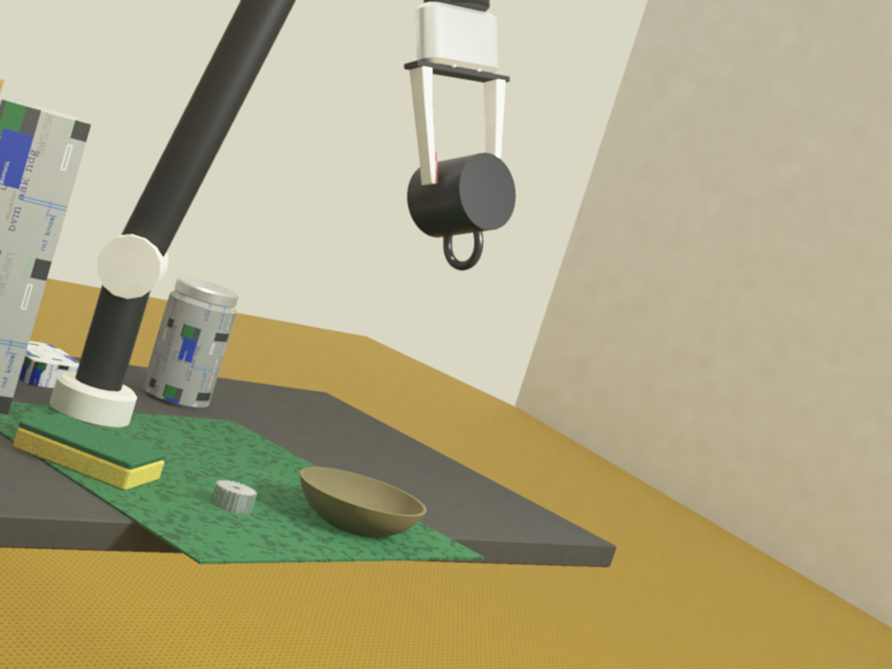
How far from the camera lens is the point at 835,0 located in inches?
228.02

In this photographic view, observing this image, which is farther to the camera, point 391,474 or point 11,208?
point 391,474

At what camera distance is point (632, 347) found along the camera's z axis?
641.7 centimetres

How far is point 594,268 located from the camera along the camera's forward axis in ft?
22.24

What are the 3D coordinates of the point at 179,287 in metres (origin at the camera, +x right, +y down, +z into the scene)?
(-0.300, -0.053, 1.677)

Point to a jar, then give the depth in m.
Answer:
(191,344), 1.670 m

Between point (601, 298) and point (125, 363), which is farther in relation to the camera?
point (601, 298)

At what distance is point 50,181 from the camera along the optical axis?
1376 mm

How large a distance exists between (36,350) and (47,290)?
471.0 centimetres

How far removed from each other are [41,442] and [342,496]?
0.989 feet

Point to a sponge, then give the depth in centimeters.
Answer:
(89,450), 129.6 centimeters

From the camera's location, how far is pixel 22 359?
140.9cm

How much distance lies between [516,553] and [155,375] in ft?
1.50

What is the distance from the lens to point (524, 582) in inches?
158.82

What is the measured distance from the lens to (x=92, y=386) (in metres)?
1.48

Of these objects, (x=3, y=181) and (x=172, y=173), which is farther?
(x=172, y=173)

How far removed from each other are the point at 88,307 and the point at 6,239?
483.2 cm

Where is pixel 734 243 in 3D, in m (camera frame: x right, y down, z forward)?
(1.164, -0.367, 5.995)

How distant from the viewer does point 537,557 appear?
63.22 inches
